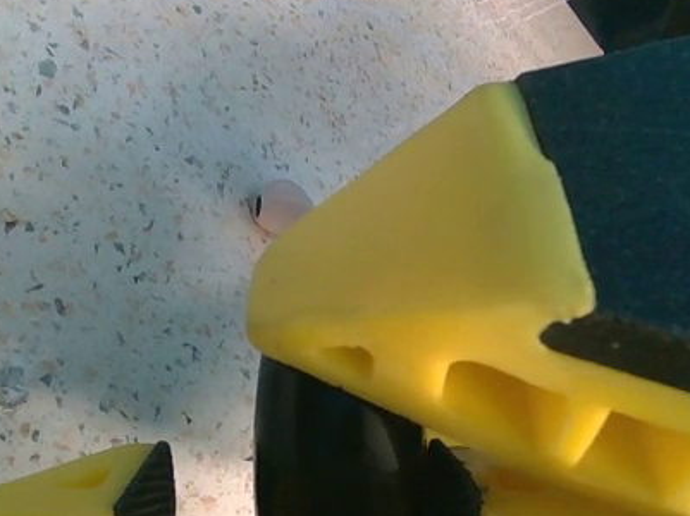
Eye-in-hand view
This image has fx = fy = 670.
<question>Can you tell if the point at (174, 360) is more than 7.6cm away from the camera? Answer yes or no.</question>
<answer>yes</answer>
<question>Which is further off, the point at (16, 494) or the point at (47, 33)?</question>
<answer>the point at (47, 33)</answer>
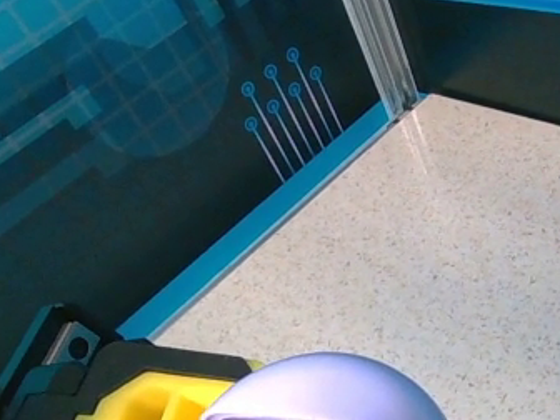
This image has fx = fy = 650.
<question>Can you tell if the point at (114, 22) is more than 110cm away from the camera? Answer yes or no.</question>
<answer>no</answer>
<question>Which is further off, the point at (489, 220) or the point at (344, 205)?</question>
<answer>the point at (344, 205)</answer>
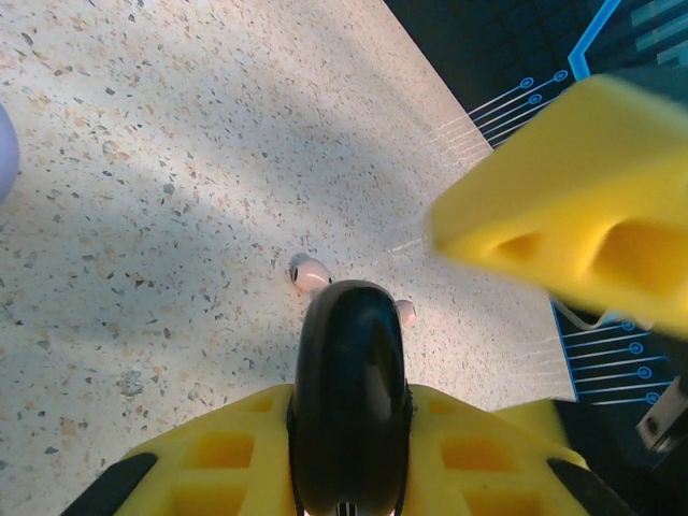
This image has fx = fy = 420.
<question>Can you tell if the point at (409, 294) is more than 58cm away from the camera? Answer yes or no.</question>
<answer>no</answer>
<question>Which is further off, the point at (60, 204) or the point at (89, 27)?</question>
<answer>the point at (89, 27)</answer>
